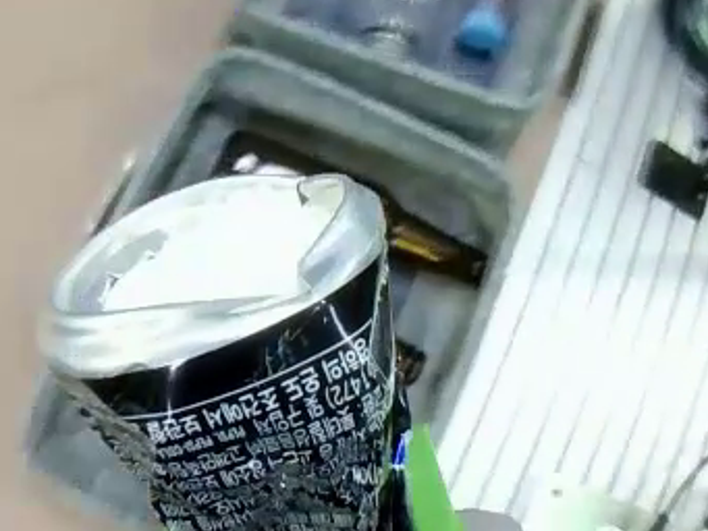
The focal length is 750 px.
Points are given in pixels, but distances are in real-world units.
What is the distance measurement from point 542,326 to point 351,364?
606 mm

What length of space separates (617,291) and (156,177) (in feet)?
1.532

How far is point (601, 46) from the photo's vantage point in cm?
75.8

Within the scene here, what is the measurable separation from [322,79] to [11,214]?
0.764ft

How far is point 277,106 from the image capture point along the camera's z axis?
1.590 ft

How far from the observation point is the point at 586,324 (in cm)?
69.3

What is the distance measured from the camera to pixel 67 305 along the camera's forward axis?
101mm

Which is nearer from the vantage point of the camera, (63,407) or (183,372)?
(183,372)

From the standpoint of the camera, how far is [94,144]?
503 millimetres

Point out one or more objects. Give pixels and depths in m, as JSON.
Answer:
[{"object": "silver can", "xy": [239, 420], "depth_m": 0.101}]

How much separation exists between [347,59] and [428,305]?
0.573ft

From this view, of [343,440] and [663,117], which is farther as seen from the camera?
[663,117]

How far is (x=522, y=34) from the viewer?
54.8 centimetres

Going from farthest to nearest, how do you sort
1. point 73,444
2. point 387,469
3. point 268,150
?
point 268,150 → point 73,444 → point 387,469

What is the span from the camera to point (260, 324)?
3.78 inches

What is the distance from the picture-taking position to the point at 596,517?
65.1cm

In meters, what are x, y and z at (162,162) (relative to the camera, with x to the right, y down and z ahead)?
(-0.114, -0.062, 0.438)

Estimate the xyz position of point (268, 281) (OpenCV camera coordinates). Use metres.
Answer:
(-0.011, 0.002, 0.100)
